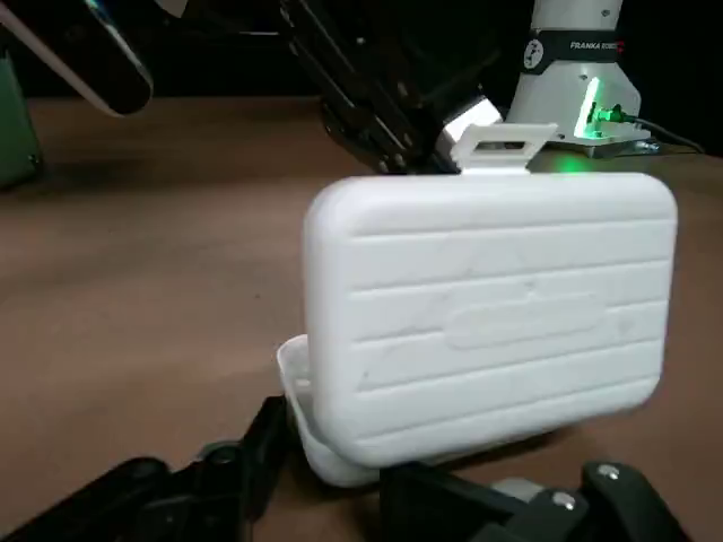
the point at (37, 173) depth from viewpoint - 17.2 in
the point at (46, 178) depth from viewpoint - 17.3 in
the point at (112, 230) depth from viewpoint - 12.8 in
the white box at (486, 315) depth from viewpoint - 4.1 in
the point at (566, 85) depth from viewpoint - 22.7 in
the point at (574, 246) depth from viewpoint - 4.2 in
